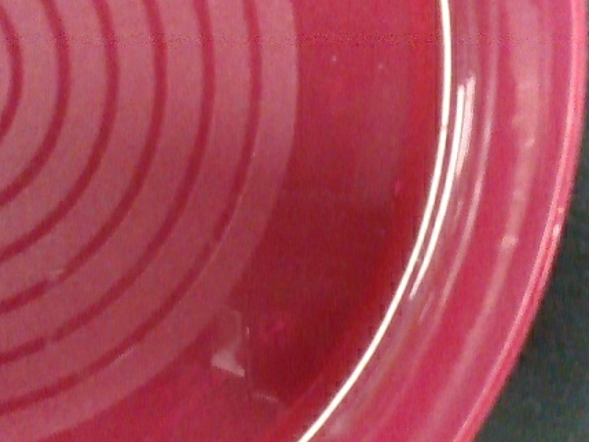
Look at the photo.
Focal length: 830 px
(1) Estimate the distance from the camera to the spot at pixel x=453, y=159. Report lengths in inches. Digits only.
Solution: 4.6
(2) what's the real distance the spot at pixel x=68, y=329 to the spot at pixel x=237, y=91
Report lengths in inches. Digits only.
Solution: 1.7
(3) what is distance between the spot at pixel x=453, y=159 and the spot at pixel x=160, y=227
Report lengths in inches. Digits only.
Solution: 1.7
